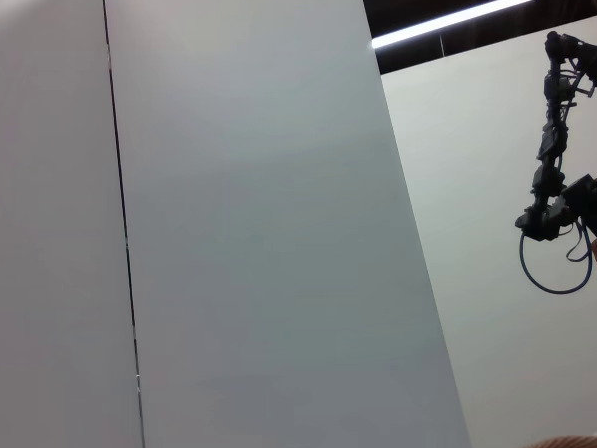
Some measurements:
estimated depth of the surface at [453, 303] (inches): 96.0
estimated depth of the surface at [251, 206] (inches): 34.0
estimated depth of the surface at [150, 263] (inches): 34.6
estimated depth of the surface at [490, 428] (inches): 88.8
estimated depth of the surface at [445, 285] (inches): 97.5
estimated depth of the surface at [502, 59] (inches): 115.6
